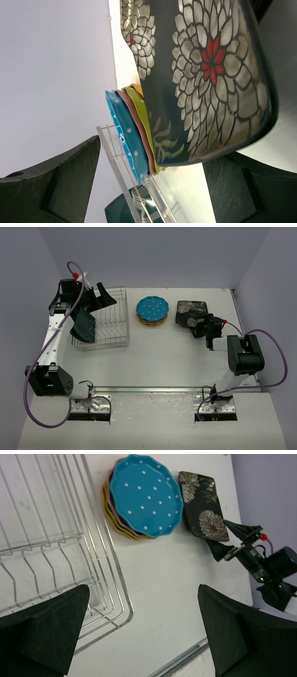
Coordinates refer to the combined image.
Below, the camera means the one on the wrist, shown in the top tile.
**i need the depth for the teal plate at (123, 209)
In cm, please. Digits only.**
63.6

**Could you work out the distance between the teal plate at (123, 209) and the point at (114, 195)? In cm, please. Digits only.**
24.3

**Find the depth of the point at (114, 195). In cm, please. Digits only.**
86.1

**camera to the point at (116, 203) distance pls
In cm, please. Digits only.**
64.9

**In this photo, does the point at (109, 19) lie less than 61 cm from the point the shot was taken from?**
Yep

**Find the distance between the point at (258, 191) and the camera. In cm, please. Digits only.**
6.8

